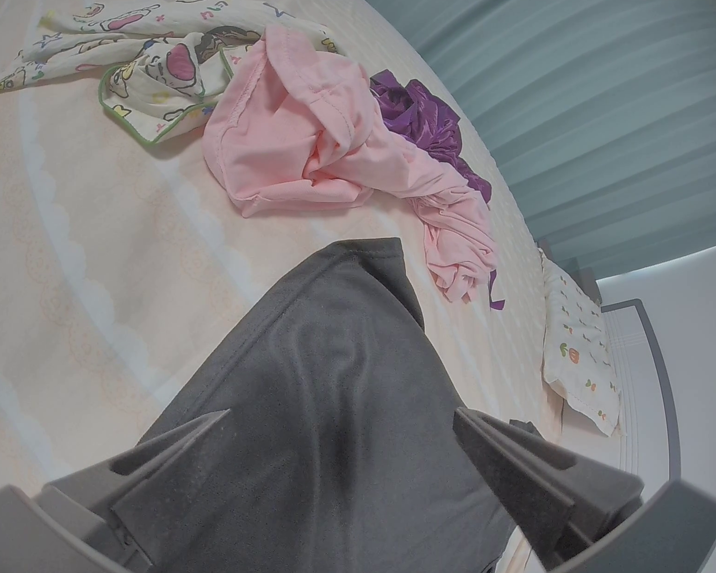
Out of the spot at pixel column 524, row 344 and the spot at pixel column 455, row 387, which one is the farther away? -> the spot at pixel column 524, row 344
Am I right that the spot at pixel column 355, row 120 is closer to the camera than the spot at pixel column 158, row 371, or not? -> no
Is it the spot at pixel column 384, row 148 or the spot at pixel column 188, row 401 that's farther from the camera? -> the spot at pixel column 384, row 148
